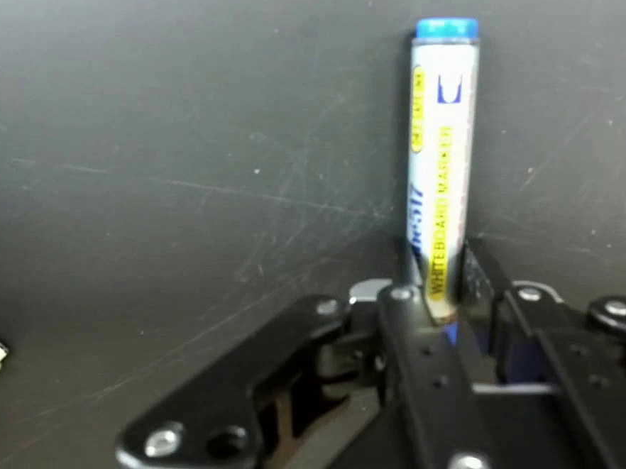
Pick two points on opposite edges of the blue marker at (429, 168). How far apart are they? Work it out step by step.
True span ≈ 1.8 cm
Edges: (408, 167), (469, 171)
Apparent span = √((469 - 408)² + (171 - 167)²) = 61 px
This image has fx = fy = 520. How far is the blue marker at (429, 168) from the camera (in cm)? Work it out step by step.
Depth = focal length × true span / apparent span = 520 × 1.8 / 61 = 15.3 cm
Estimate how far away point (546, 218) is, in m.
0.177
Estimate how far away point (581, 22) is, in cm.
15.8
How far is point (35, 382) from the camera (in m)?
0.193
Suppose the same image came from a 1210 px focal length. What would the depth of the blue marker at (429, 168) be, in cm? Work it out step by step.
Depth = focal length × true span / apparent span = 1210 × 1.8 / 61 = 35.7 cm
